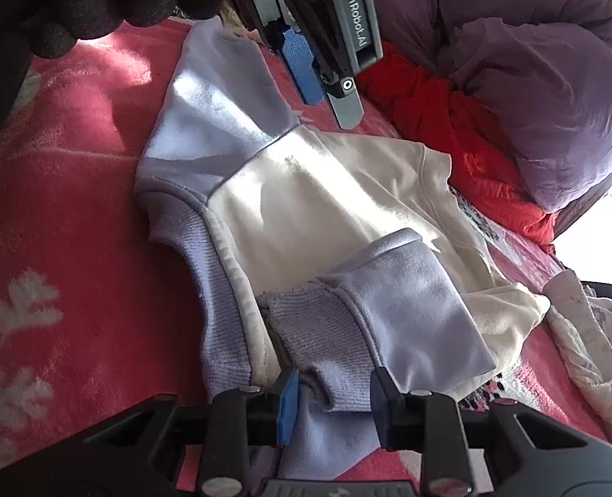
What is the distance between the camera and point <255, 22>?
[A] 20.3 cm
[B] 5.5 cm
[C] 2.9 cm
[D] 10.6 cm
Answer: [A]
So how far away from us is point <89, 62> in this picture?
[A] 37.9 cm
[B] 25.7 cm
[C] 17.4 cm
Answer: [B]
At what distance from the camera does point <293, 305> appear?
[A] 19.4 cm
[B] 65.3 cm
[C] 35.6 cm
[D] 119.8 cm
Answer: [A]
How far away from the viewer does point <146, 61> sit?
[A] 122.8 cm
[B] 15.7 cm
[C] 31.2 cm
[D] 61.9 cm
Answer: [C]
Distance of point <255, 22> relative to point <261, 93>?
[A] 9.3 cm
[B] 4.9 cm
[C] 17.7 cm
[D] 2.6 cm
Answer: [C]
